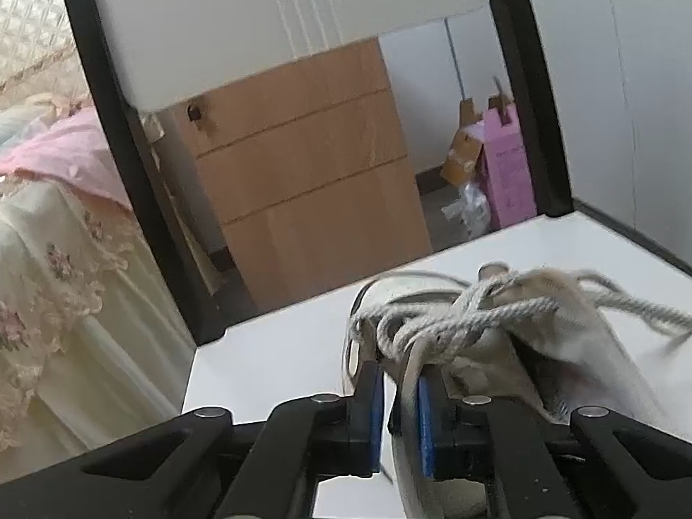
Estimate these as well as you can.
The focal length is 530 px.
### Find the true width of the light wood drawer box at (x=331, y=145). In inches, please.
5.5

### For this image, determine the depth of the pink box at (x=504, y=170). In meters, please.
1.159

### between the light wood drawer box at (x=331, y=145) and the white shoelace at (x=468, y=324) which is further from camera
light wood drawer box

